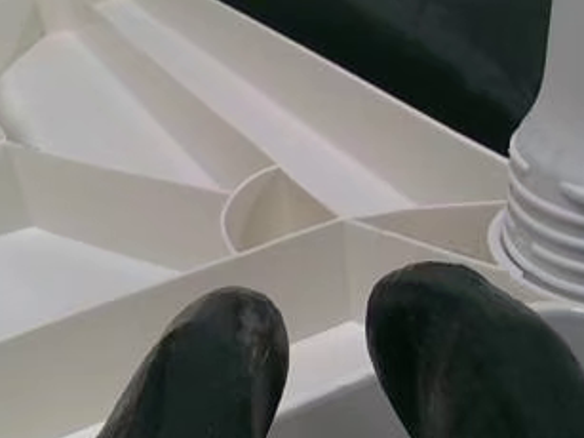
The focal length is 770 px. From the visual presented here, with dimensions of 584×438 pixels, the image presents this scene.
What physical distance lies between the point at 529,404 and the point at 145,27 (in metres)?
0.363

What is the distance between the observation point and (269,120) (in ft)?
0.933

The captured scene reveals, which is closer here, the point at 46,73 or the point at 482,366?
the point at 482,366

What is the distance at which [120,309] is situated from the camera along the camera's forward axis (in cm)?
16.2

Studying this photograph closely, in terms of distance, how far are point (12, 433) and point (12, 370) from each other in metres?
0.012

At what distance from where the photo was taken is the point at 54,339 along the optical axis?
0.159 m

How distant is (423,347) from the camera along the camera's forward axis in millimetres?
84

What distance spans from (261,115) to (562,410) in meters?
0.232

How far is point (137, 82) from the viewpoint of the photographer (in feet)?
1.102

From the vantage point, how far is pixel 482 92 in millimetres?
289

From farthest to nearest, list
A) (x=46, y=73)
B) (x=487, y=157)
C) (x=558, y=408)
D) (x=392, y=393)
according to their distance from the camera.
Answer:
(x=46, y=73) > (x=487, y=157) > (x=392, y=393) > (x=558, y=408)

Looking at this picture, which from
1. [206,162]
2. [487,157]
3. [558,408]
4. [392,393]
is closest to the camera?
[558,408]

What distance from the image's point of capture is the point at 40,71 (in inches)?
14.97

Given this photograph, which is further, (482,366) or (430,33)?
(430,33)

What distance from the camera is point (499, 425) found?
0.067 m

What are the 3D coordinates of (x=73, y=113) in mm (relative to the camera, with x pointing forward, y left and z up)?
(333, 96, 46)

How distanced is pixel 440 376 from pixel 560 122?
0.078 m

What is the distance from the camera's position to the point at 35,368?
0.481ft

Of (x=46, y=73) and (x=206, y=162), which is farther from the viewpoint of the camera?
(x=46, y=73)

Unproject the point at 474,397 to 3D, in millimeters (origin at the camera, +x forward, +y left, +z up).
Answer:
(72, -17, -16)

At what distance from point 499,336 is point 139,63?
29.0 centimetres

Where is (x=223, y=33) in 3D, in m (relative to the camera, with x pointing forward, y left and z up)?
(0.341, 0.031, 0.082)

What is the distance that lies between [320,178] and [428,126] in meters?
0.044
